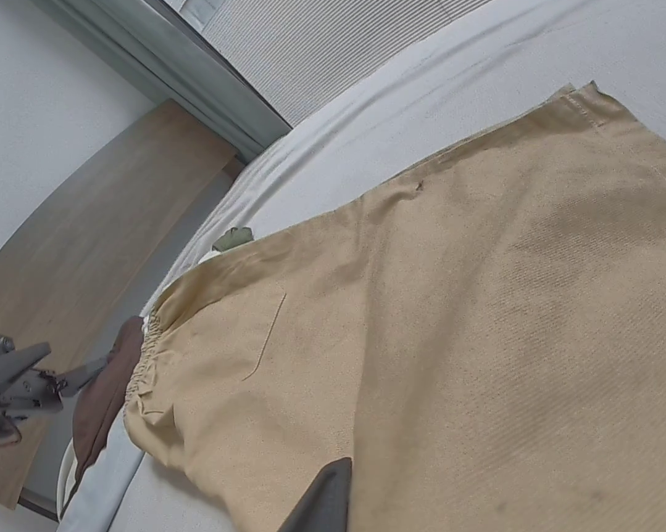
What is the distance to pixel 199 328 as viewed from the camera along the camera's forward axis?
1.013ft

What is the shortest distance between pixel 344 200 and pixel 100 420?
1.583 ft

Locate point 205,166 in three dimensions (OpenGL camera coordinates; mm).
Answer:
(-527, 416, -1268)

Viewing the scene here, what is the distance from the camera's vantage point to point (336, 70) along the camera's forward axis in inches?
44.28

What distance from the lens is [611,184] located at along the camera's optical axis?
11.2 centimetres

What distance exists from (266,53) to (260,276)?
3.983 feet

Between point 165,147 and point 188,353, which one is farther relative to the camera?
point 165,147

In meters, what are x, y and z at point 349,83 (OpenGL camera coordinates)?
(0.054, 0.697, -1.144)

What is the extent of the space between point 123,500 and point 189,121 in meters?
1.39

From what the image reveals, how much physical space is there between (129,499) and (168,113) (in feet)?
4.55

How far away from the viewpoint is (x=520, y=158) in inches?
6.76

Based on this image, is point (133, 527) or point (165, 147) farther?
point (165, 147)

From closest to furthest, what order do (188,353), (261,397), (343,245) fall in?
(261,397) < (343,245) < (188,353)

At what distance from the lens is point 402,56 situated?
81.5 cm

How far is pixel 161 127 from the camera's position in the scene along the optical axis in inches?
46.61

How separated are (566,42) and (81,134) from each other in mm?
1429

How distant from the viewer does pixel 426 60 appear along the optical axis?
51.3 cm

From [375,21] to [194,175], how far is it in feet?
2.87

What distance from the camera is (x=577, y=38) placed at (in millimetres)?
226

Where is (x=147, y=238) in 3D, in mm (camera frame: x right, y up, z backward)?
(-629, 101, -1017)

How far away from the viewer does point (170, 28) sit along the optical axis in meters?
1.01

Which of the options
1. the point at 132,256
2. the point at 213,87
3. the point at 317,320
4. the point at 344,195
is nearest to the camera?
the point at 317,320

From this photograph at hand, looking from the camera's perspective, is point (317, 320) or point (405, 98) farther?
point (405, 98)
